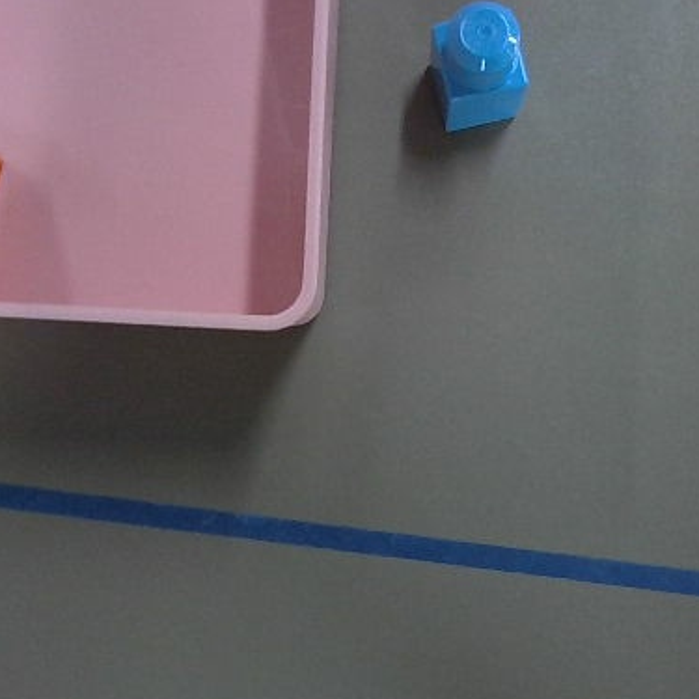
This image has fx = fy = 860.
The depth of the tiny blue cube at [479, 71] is 314 millimetres.
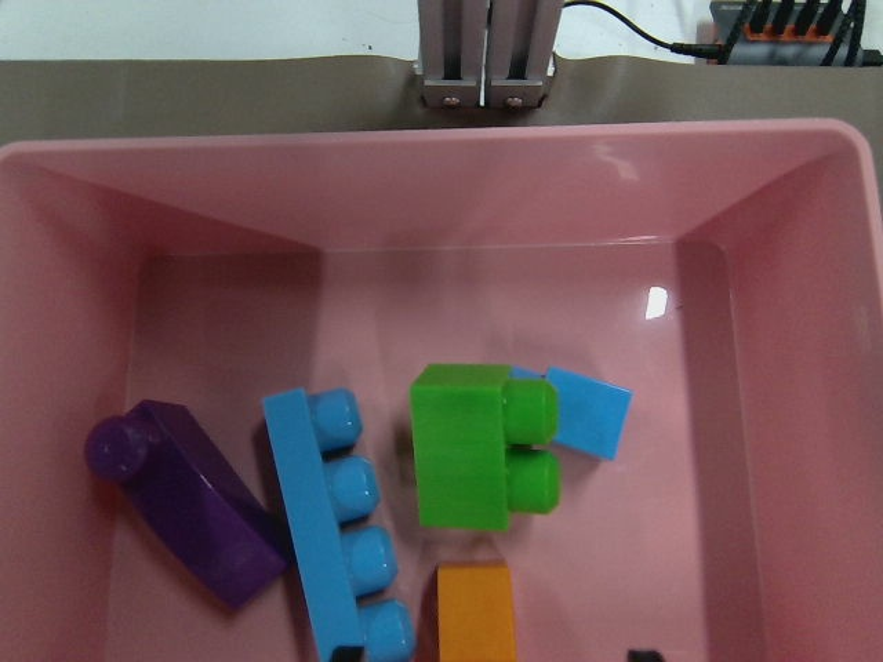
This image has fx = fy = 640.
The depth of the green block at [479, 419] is 255 millimetres.
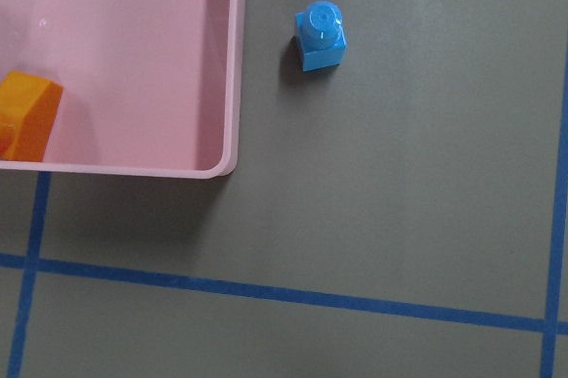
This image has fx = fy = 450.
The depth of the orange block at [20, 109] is 312 millimetres.
